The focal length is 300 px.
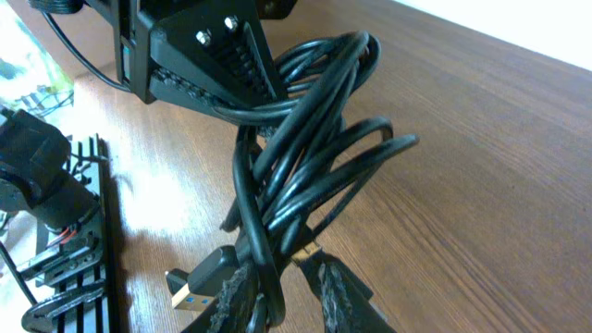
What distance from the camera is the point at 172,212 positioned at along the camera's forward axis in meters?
0.421

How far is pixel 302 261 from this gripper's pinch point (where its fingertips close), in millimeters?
24

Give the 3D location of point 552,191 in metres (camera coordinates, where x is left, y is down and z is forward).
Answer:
(-0.299, 0.030, 0.343)

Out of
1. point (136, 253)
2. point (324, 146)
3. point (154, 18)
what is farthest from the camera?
point (136, 253)

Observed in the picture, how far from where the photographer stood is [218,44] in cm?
16.2

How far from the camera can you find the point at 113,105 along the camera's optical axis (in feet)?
2.145

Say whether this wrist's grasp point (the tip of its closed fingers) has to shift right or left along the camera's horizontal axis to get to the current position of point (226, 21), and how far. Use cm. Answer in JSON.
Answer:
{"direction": "left", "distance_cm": 3.6}

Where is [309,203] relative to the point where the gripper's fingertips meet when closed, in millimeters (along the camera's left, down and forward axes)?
(-6, -22, 12)

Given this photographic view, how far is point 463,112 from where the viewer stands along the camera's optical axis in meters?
0.453

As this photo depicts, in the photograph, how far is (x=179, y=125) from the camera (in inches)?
21.98

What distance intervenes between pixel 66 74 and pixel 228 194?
26.93 inches

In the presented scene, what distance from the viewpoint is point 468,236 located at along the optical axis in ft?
1.064

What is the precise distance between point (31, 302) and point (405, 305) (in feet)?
1.328

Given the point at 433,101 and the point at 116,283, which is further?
the point at 433,101

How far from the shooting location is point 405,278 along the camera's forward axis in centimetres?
30.7

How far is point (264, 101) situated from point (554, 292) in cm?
31.9

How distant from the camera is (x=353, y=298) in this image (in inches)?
2.70

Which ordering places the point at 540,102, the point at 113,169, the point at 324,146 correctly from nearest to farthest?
the point at 324,146
the point at 540,102
the point at 113,169

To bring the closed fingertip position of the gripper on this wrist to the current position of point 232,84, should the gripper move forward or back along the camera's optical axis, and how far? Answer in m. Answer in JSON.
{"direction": "forward", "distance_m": 0.064}

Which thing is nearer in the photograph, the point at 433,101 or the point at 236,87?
the point at 236,87

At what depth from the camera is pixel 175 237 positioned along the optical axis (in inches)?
15.43

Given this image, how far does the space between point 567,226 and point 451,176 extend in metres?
0.121

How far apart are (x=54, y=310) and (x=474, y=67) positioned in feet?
2.272

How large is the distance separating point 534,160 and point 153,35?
1.445 ft

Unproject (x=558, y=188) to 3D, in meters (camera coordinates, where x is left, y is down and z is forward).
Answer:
(-0.306, 0.026, 0.344)

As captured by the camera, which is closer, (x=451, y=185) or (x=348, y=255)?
(x=348, y=255)

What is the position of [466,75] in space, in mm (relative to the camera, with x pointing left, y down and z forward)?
(-297, -155, 512)
